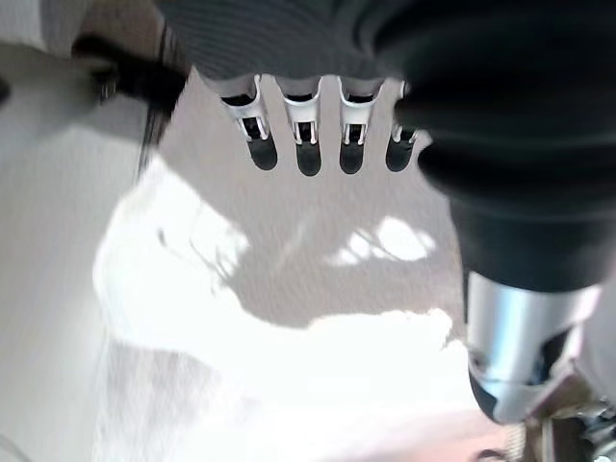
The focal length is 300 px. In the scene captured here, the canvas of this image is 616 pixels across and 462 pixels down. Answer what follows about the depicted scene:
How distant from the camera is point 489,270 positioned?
7.5cm

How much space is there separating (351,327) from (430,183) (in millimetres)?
293

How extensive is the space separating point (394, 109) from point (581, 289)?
58mm

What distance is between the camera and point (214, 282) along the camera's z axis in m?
0.34

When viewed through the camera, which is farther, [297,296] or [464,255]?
[297,296]

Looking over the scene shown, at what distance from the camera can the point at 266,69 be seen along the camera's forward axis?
0.269ft

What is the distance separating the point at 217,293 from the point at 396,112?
1.032 ft

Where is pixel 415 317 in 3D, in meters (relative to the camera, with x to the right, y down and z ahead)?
(0.112, 0.077, 0.336)

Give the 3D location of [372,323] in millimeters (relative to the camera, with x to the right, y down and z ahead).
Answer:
(66, 86, 340)

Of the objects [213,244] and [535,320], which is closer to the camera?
[535,320]

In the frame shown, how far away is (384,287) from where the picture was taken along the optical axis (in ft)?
1.07

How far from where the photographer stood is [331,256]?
12.64 inches

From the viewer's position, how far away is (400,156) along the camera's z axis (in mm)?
188

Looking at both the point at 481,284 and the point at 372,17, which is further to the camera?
the point at 481,284

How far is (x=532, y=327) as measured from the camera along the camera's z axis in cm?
7.6

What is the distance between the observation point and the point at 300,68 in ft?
0.25

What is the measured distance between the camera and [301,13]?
61mm

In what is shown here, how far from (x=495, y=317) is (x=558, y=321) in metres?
0.01

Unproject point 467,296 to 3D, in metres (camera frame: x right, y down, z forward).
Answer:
(0.044, 0.014, 0.087)

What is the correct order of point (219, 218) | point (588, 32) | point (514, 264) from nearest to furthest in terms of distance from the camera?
1. point (588, 32)
2. point (514, 264)
3. point (219, 218)

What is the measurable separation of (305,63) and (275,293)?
0.923 feet

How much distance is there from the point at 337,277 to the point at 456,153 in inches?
10.61

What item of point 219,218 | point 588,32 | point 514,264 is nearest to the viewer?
point 588,32
